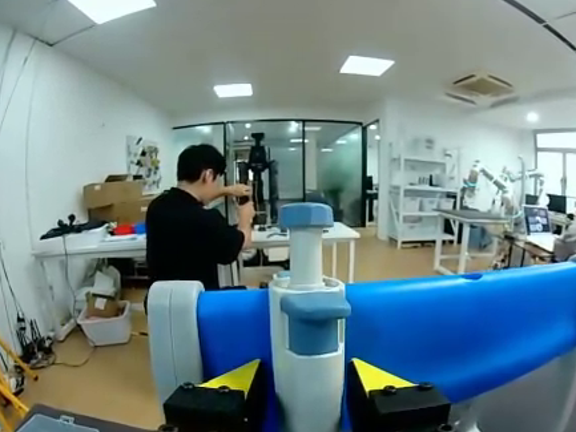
Q1. Estimate the distance from the camera to the blue stand at (464, 324).
A1. about 0.4 ft

Q2. How far away from the viewer does the surface at (137, 254) sit?
A2. about 4.8 ft

Q3. Could you estimate how far the surface at (395, 186) is from the camera?
A3. about 14.3 ft

Q4. What's the depth to the surface at (431, 80)?
A4. about 10.9 ft

Q5. Tell me how far it is between the surface at (395, 186) and the blue stand at (464, 324).
A5. about 15.1 ft

